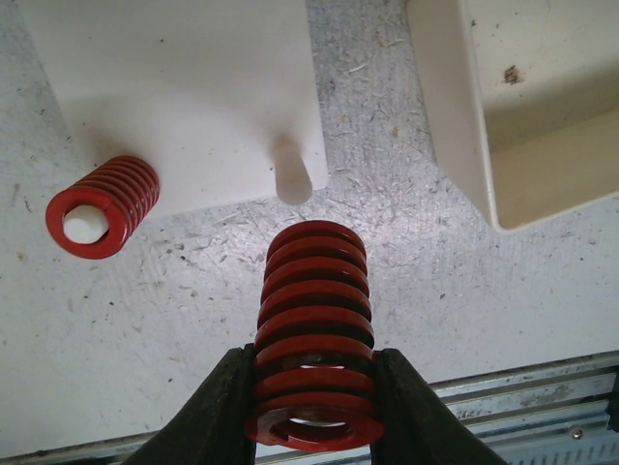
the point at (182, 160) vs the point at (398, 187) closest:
the point at (182, 160)
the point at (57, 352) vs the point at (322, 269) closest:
the point at (322, 269)
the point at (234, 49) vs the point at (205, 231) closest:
the point at (234, 49)
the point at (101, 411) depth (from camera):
26.5cm
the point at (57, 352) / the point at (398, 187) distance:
24.0cm
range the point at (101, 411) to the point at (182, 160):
19.9cm
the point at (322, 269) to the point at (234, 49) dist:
12.5cm
